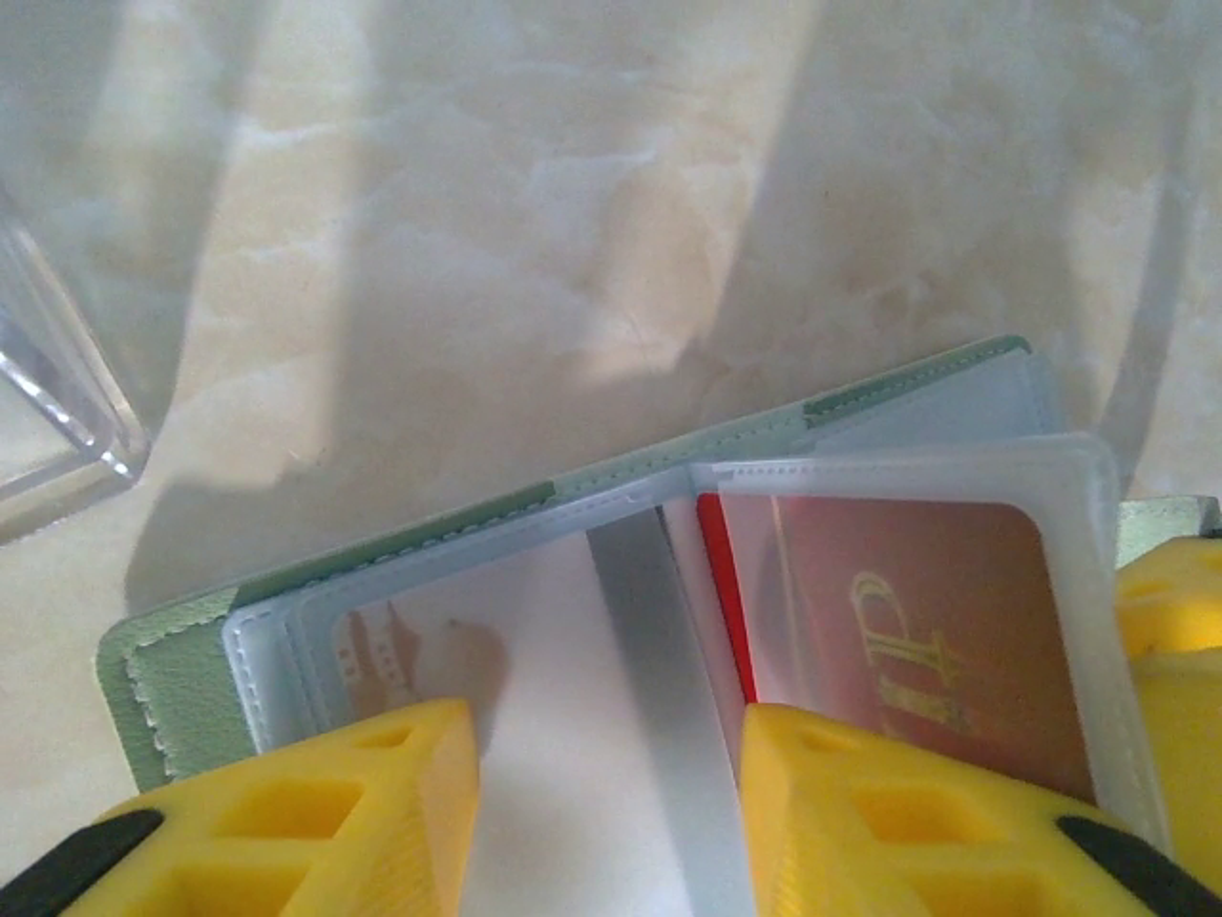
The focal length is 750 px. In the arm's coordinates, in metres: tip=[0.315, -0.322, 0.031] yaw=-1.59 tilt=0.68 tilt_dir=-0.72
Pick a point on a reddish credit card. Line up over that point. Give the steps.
Reddish credit card: pixel (902, 619)
Where the gripper would land: (569, 717)
Offset right in the image ~ 0.019 m
Offset up in the image ~ 0.018 m
Image right, in the arm's axes = (cos(yaw), sin(yaw)) = (cos(-1.59), sin(-1.59)) = (-0.019, -1.000)
Image up, in the arm's axes = (-sin(yaw), cos(yaw)) = (1.000, -0.019)
Move = offset right * image right + offset up * image up = 0.019 * (-0.019, -1.000) + 0.018 * (1.000, -0.019) = (0.018, -0.019) m
Target = tip + move = (0.315, -0.322) + (0.018, -0.019) = (0.333, -0.341) m
Length of the move = sqrt(0.018**2 + (-0.019)**2) = 0.026 m
Lined up before moving (within 0.02 m)? 0.026 >= 0.02, so no
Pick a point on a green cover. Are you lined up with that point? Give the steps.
Green cover: pixel (163, 667)
Where the gripper would land: (569, 717)
Offset right in the image ~ -0.049 m
Offset up in the image ~ 0.011 m
Image right, in the arm's axes = (cos(yaw), sin(yaw)) = (cos(-1.59), sin(-1.59)) = (-0.019, -1.000)
Image up, in the arm's axes = (-sin(yaw), cos(yaw)) = (1.000, -0.019)
Move = offset right * image right + offset up * image up = -0.049 * (-0.019, -1.000) + 0.011 * (1.000, -0.019) = (0.012, 0.049) m
Target = tip + move = (0.315, -0.322) + (0.012, 0.049) = (0.327, -0.273) m
Length of the move = sqrt(0.012**2 + 0.049**2) = 0.050 m
Lined up (within 0.02 m)? 0.050 >= 0.02, so no
